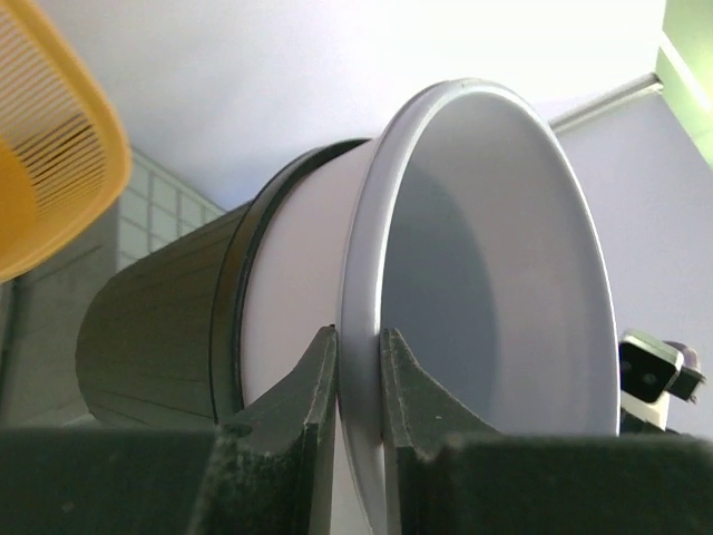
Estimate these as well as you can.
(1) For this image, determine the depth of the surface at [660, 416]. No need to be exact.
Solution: ~34 centimetres
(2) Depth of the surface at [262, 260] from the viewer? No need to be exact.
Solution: ~19 centimetres
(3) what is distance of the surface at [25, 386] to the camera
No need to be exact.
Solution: ~51 centimetres
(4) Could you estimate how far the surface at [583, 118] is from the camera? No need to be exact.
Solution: ~104 centimetres
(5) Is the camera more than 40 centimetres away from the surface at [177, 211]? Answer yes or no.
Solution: yes
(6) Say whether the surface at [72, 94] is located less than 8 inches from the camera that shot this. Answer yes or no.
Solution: no
